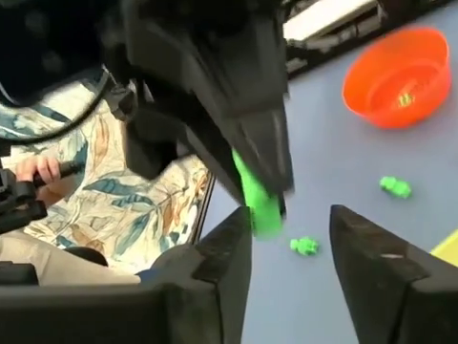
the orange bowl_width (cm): 12
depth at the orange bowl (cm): 38
